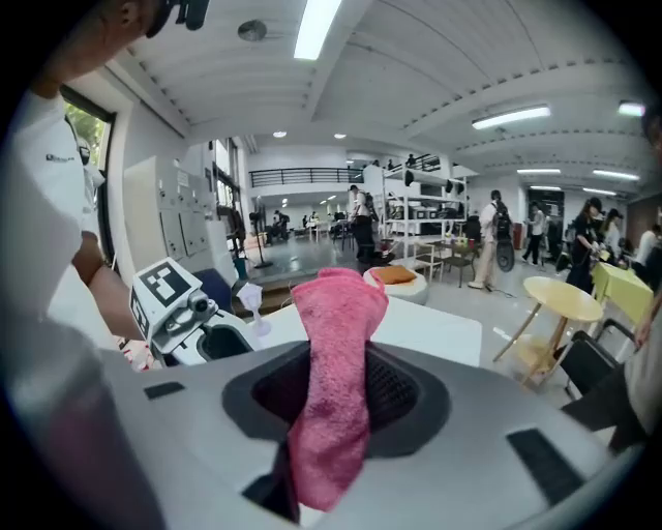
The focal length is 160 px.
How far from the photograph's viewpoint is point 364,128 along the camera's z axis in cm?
229.2

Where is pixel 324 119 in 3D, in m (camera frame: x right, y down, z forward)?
(-0.201, -2.335, 2.023)

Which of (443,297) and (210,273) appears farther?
(443,297)

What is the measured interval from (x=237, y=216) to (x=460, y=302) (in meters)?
4.494

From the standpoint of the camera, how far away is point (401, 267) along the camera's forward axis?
231.3cm

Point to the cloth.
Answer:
[336,362]

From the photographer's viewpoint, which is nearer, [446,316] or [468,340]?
[468,340]

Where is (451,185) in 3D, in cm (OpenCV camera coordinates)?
(226.7, -151.2, 249.1)

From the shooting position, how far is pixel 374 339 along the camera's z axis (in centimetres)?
46.0

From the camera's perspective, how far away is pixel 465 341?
0.376 m

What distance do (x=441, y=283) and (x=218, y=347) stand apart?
9.507ft

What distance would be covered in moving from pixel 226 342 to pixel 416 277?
228.2 centimetres

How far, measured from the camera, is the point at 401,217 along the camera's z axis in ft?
8.397

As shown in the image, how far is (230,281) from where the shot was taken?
2.149 m

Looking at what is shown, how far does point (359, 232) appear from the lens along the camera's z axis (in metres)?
2.581

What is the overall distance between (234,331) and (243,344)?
0.88 inches

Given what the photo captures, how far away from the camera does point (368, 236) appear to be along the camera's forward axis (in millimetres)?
2596

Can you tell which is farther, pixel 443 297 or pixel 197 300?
pixel 443 297
